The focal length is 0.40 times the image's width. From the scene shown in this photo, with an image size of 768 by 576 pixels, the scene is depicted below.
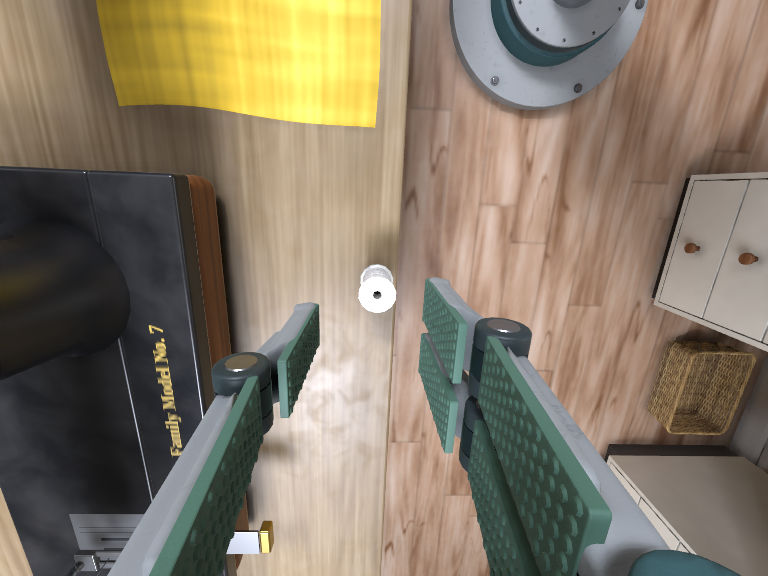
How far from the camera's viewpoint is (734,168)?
1121 mm

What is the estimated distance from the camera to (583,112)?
105.6cm

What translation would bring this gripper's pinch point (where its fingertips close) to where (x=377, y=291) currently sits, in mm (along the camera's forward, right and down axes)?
(98, 2, -26)

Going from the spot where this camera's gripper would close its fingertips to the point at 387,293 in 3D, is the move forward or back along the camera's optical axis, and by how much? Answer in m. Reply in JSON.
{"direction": "forward", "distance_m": 0.086}

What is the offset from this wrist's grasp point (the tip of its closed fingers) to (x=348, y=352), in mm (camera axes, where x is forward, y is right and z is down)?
(149, -28, 35)

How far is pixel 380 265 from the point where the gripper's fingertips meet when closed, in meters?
0.132

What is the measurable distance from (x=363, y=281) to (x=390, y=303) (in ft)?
0.106

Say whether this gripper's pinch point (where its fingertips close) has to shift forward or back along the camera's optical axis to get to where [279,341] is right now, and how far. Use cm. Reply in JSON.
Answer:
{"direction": "back", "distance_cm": 3.3}

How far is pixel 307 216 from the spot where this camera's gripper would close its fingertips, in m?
0.155

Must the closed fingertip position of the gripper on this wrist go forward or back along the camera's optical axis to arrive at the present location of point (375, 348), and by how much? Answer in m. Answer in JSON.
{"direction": "forward", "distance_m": 0.149}

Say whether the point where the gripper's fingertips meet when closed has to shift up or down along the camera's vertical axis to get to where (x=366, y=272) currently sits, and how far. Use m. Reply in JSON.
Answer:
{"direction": "up", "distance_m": 0.042}

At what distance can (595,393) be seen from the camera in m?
1.365

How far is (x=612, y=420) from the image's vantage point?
140.7 cm

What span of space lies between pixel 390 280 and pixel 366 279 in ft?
0.077

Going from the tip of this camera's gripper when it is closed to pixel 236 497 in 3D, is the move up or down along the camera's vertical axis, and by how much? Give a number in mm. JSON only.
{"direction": "down", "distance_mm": 28}

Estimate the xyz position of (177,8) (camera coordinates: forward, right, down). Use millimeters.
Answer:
(238, -149, -202)

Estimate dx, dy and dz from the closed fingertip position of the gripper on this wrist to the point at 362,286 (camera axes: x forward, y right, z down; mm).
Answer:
(84, -10, -30)

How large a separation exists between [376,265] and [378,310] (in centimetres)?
5.0

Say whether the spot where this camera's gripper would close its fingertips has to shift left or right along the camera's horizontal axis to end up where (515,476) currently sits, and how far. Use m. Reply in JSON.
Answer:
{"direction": "right", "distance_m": 0.039}

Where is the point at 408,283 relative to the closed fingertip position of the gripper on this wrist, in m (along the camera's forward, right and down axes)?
(1.028, 0.096, -0.045)
